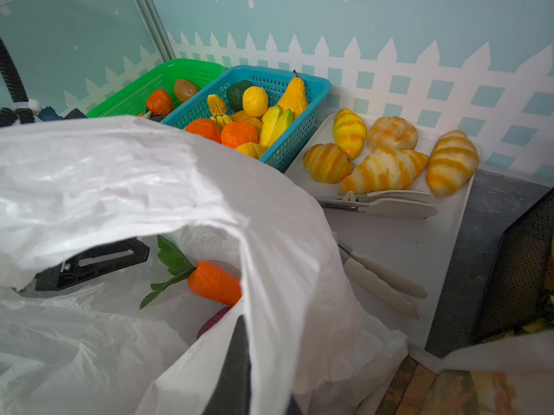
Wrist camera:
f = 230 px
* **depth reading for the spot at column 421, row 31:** 0.365 metres
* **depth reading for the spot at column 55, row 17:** 0.457 metres
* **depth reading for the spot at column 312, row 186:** 0.435 metres
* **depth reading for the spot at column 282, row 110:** 0.433 metres
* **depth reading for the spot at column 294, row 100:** 0.438 metres
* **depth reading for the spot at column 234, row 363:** 0.068 metres
